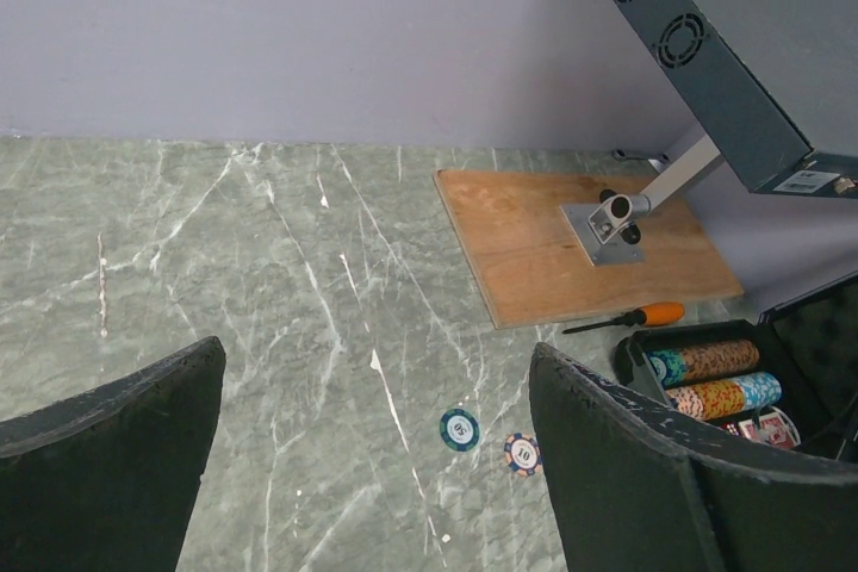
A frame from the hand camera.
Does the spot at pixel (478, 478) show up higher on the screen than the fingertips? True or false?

False.

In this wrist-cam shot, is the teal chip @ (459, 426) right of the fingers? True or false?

True.

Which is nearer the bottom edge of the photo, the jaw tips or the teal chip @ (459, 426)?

The teal chip @ (459, 426).

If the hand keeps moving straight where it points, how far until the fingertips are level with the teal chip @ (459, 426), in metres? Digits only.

0.125

